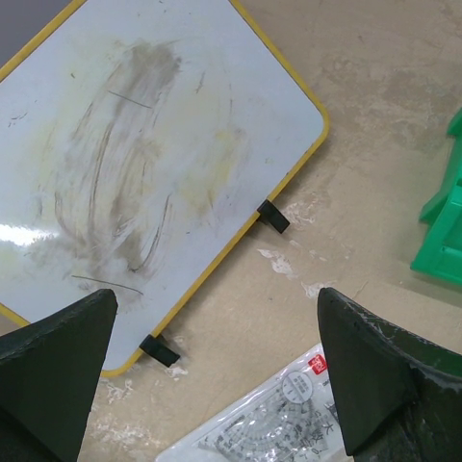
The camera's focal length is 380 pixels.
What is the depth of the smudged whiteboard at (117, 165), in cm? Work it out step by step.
Real span ≈ 20.1 cm
Opposite edges: (10, 73), (221, 253)
Span in the image = √((221 − 10)² + (253 − 73)²) = 277 px
Distance = focal length × real span / span in the image = 380 × 20.1 / 277 = 27.6 cm
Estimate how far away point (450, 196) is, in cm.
25.9
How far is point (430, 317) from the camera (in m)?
0.310
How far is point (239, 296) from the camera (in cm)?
33.6
